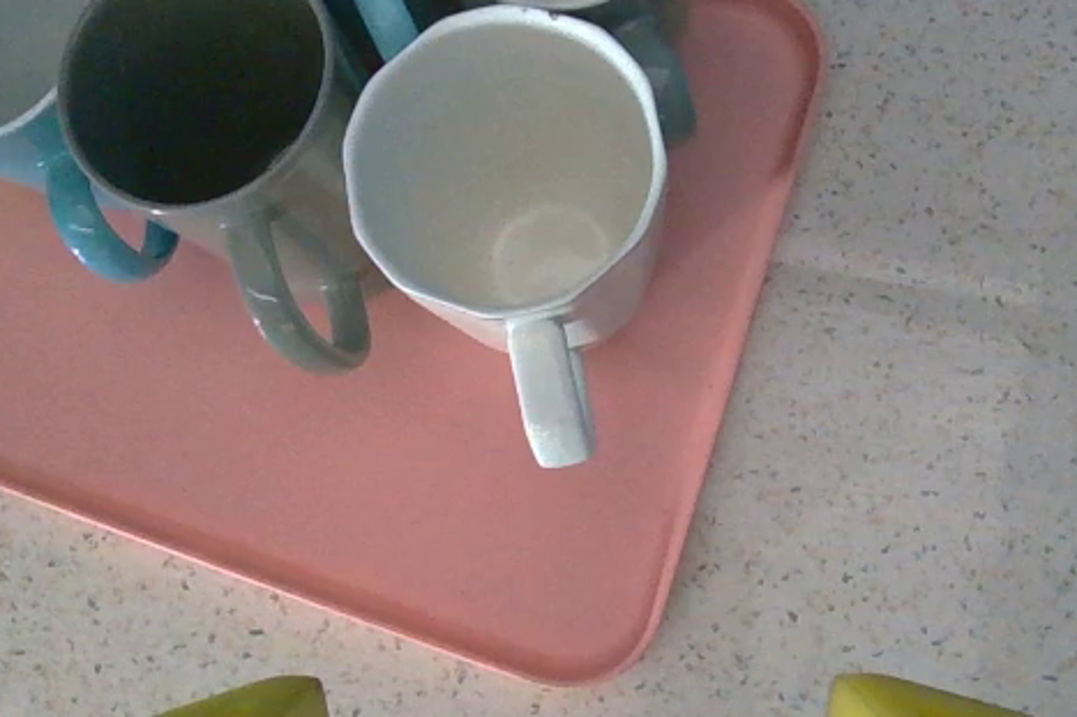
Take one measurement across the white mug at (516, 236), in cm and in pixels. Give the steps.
Physical span ≈ 7.4 cm
Edge pixels: (430, 307), (659, 121)
Apparent span = sqrt((659 - 430)^2 + (307 - 121)^2) = 295 px
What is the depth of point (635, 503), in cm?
32.3
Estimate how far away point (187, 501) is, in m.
0.344
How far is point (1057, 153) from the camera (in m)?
0.326
